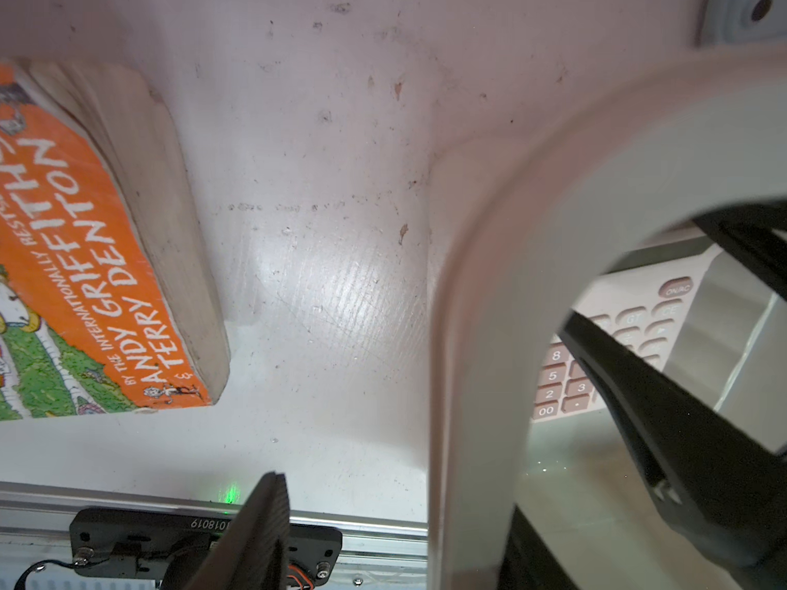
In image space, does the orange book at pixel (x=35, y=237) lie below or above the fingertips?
above
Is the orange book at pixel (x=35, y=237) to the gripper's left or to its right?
left
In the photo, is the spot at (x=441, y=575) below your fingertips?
yes
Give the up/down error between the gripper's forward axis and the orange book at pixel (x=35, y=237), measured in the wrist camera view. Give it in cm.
up: 5 centimeters
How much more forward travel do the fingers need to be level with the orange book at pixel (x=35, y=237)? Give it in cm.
about 5 centimeters
